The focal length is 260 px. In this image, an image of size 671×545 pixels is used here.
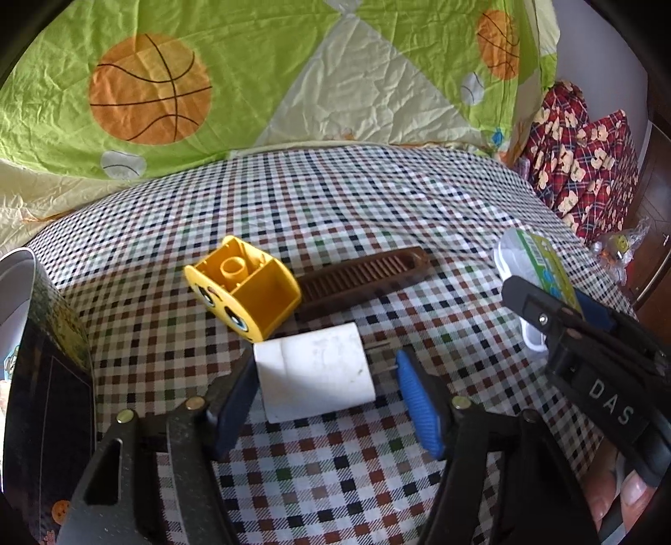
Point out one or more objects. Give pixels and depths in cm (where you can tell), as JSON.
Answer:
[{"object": "green quilt", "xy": [209, 84], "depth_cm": 20.2}, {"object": "checked cloth", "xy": [335, 201], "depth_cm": 24.1}, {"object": "dark tin", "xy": [45, 356]}, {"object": "small packet", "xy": [616, 247]}, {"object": "yellow toy brick", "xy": [245, 287], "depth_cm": 11.2}, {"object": "white plug block", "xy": [314, 377], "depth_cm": 10.0}]

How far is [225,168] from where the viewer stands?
0.941 ft

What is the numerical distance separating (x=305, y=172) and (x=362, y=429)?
0.864 feet

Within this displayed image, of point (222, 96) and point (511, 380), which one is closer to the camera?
point (511, 380)

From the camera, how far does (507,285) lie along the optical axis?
117 millimetres

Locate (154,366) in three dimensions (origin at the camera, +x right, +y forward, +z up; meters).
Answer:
(-0.102, 0.121, -0.047)

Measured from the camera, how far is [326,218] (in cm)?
21.8

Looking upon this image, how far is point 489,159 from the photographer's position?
0.362 metres

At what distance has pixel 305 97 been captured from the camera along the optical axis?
10.31 inches

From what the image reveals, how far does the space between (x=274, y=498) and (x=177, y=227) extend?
22.7 cm

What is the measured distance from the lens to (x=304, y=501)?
8.5cm

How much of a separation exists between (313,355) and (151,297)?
0.132 m

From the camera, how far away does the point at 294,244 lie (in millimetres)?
195

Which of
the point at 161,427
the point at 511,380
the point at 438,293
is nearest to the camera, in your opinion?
the point at 161,427

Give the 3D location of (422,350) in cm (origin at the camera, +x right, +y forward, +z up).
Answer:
(5.6, 14.1, -3.8)

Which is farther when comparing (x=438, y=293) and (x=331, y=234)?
(x=331, y=234)

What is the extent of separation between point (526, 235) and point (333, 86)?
291 mm

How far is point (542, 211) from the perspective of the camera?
0.298m
